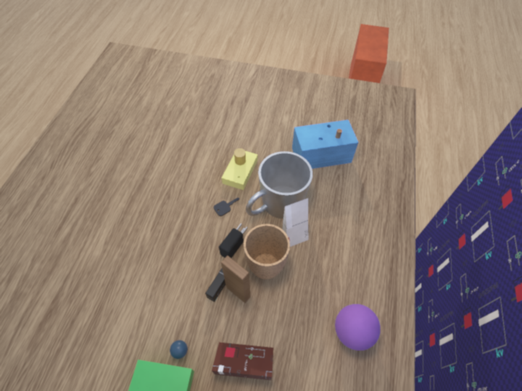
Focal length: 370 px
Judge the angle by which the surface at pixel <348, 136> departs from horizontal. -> Approximately 0 deg
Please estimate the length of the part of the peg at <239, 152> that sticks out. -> Approximately 0.026 meters
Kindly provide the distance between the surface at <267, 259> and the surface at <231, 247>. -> Approximately 0.069 meters
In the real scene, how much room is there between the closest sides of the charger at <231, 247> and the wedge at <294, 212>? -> Approximately 0.063 meters
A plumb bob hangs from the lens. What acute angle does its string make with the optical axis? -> Approximately 33 deg
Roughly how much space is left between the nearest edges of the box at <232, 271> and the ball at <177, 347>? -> Approximately 0.106 meters
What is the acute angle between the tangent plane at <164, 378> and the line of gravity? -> Approximately 90 deg
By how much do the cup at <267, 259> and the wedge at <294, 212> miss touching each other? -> Approximately 0.025 meters
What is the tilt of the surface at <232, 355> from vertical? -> Approximately 49 deg
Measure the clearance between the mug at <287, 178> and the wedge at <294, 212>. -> Approximately 0.020 meters
